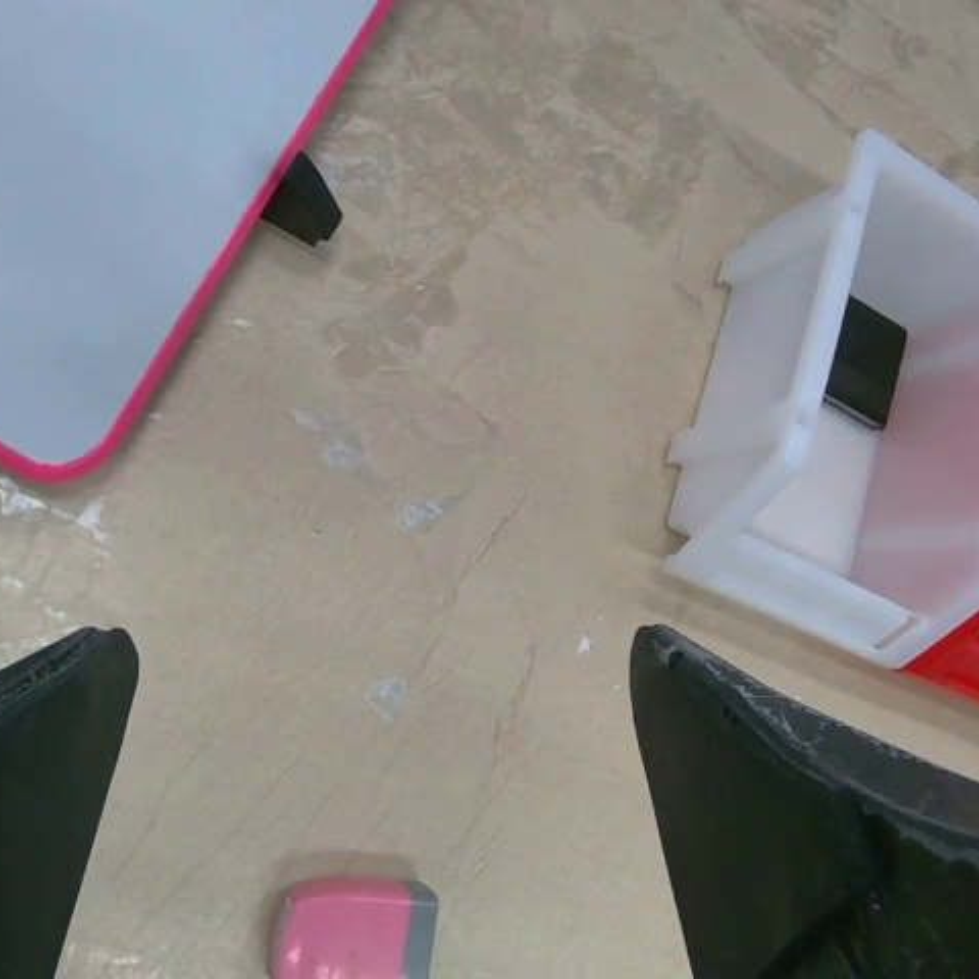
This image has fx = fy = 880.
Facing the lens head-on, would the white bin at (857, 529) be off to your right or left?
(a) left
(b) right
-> a
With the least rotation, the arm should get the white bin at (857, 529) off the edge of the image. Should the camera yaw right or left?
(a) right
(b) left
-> b
